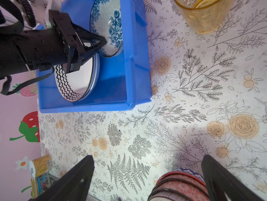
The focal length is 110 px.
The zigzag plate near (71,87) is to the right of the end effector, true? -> no
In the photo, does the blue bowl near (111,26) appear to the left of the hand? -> yes
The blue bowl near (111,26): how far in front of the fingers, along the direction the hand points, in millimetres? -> 264 millimetres
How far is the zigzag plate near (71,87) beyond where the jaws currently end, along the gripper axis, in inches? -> 11.5 inches
